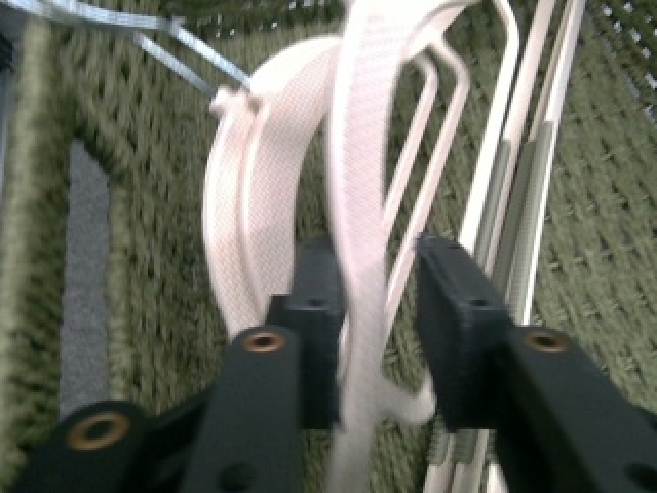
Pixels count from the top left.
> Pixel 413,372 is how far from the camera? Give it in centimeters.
18.9cm.
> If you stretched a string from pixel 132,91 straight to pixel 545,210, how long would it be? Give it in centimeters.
18.9cm.
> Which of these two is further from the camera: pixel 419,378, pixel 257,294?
Pixel 419,378.
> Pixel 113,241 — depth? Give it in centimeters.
13.6cm.
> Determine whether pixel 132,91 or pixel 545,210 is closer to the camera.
Pixel 132,91.
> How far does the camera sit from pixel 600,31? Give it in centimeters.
25.6cm.
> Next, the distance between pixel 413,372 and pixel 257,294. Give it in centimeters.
9.8cm.
